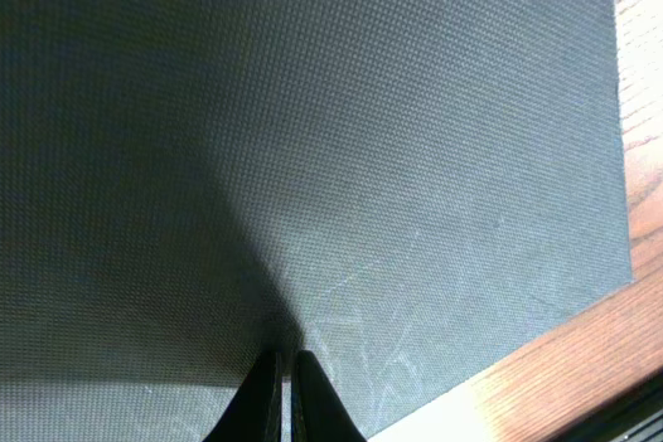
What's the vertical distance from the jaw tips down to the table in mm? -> 85 millimeters
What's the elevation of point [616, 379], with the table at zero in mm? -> 0 millimeters
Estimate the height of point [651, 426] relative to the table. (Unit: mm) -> 18 millimeters
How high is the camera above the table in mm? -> 155 millimeters
